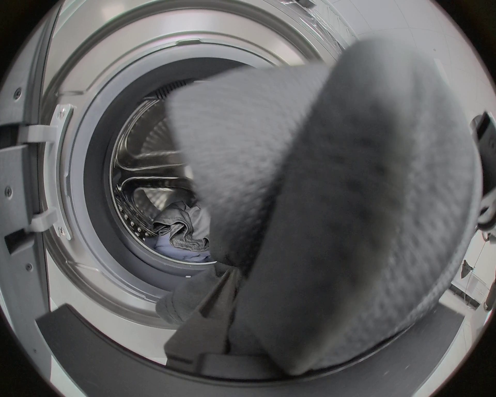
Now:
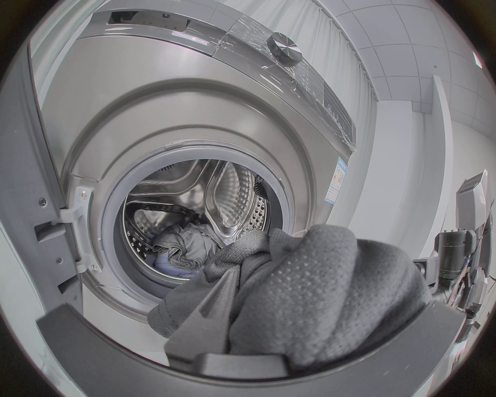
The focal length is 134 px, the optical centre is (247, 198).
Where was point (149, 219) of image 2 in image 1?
[152, 202]
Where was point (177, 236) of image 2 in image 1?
[182, 212]
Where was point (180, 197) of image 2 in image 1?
[186, 169]
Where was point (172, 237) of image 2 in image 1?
[176, 212]
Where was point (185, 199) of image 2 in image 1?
[190, 172]
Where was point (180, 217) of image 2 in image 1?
[186, 196]
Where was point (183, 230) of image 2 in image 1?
[189, 207]
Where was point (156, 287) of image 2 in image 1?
[151, 271]
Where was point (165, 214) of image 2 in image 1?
[169, 193]
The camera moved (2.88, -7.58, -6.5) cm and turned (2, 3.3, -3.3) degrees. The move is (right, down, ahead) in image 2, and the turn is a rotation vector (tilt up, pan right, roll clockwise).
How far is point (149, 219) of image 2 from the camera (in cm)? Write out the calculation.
Same point in image 1: (152, 202)
Lens distortion: too large to triangulate
Depth ≈ 41.2 cm
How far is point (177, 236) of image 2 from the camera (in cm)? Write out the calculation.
Same point in image 1: (182, 212)
Lens distortion: too large to triangulate
Depth ≈ 34.1 cm
